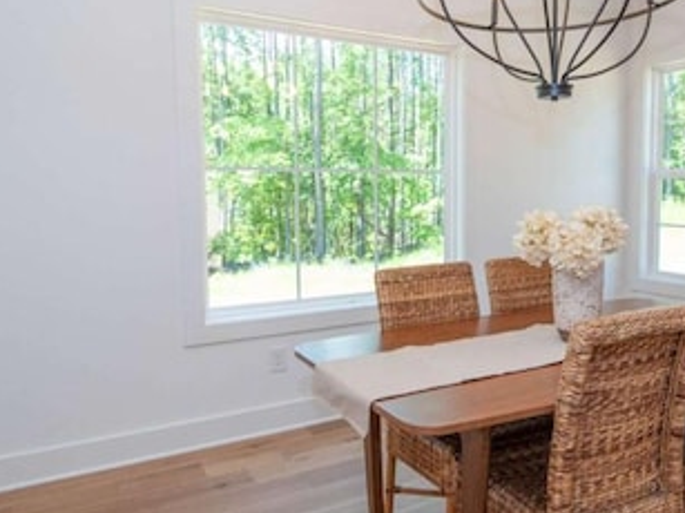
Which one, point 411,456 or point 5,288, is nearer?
point 411,456

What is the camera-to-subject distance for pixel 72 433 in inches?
119

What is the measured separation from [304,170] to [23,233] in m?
1.28

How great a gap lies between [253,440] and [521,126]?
2346 mm

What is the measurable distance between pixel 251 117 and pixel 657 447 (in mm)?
2466

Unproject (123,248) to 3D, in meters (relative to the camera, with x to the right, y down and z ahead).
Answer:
(-0.93, -0.05, 3.01)

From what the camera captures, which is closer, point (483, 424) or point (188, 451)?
point (483, 424)

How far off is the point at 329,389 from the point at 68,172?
1689 mm

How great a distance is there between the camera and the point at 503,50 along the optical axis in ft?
12.1

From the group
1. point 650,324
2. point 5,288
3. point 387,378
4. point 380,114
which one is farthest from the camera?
point 380,114

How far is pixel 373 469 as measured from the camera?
1983mm

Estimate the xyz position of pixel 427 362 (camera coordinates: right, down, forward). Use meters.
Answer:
(0.27, 0.31, 1.89)

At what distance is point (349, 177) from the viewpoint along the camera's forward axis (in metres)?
3.52

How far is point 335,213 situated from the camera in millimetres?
3514

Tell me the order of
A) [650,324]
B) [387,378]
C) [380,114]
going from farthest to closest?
[380,114] → [387,378] → [650,324]

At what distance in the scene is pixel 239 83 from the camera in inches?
128

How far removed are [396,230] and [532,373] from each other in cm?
198

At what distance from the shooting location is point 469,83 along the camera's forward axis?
3587mm

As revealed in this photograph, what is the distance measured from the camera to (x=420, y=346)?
6.72 ft

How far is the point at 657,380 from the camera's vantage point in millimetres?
1442

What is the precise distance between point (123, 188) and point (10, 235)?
1.49 ft

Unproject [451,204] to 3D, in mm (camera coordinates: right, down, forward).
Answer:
(676, -319, 3717)

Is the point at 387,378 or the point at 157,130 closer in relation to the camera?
the point at 387,378
